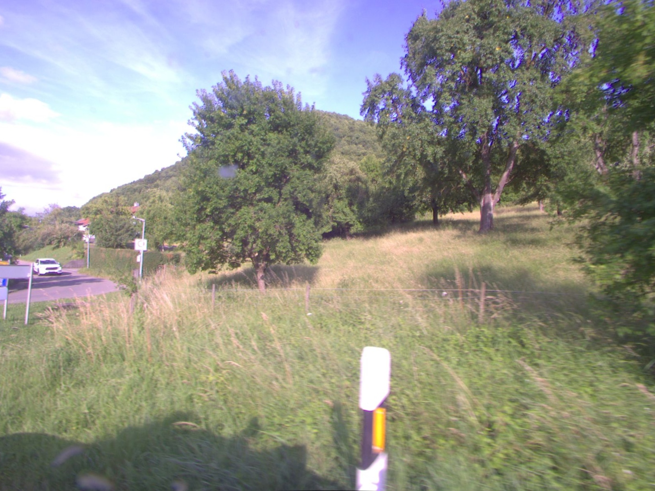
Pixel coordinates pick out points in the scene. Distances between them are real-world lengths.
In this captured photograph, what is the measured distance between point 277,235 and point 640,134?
9.51 metres

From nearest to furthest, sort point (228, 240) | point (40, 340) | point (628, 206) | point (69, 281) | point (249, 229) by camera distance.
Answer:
point (628, 206) < point (40, 340) < point (249, 229) < point (228, 240) < point (69, 281)

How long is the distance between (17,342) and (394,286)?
31.7 ft

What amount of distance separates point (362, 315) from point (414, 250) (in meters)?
16.7

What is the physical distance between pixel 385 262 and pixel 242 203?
1004 centimetres

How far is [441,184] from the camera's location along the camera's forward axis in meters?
29.4

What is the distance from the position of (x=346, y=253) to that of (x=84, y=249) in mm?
41162

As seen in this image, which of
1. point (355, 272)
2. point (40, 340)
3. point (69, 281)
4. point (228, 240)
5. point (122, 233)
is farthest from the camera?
point (122, 233)

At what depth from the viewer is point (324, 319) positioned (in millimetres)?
7217

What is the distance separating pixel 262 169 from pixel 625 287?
10440 millimetres

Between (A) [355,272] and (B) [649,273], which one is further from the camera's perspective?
(A) [355,272]

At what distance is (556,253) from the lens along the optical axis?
1531 cm

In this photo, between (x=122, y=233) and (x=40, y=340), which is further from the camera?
(x=122, y=233)

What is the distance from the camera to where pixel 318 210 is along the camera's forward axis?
1587 cm

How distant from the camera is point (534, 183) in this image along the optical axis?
28000 millimetres

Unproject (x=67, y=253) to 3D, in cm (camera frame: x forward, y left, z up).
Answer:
(5581, 3625, -100)

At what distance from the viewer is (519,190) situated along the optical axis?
32.1 meters

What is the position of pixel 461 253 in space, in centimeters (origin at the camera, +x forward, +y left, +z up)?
(1844, -612, -34)

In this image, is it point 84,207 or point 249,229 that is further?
point 84,207

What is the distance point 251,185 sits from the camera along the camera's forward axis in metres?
13.0

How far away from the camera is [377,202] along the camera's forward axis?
117 ft

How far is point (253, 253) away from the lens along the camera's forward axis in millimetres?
14916

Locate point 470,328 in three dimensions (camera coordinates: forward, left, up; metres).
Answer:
(7.20, -2.57, -1.43)
